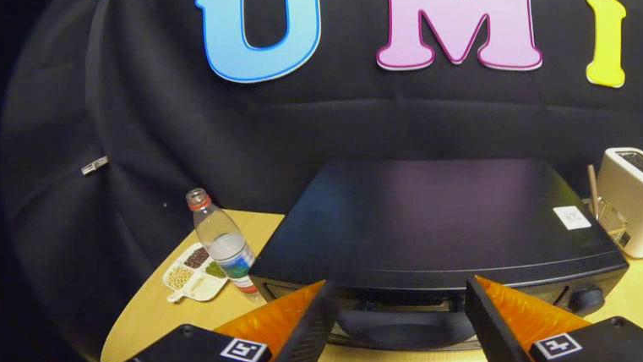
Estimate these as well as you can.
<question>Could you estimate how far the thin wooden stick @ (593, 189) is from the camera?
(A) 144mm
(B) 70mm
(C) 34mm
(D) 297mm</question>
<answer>D</answer>
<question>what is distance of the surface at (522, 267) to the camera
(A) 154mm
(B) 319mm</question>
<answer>A</answer>
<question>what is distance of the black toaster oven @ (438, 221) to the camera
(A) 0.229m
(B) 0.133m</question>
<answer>A</answer>
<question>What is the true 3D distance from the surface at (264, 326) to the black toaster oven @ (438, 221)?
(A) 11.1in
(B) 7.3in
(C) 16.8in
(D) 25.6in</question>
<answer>B</answer>
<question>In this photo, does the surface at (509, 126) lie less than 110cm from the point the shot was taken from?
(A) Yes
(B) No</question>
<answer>A</answer>
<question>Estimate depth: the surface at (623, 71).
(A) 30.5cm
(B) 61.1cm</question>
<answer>A</answer>
